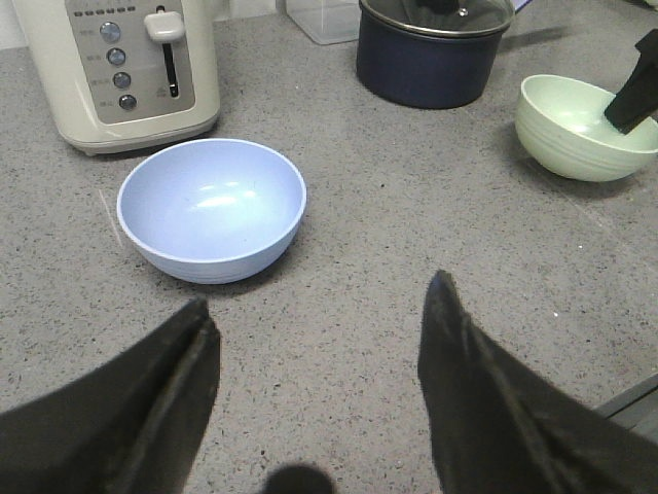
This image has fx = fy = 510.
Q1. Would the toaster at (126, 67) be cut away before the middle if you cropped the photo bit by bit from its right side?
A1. no

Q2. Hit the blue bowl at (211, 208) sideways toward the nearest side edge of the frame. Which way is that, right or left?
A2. left

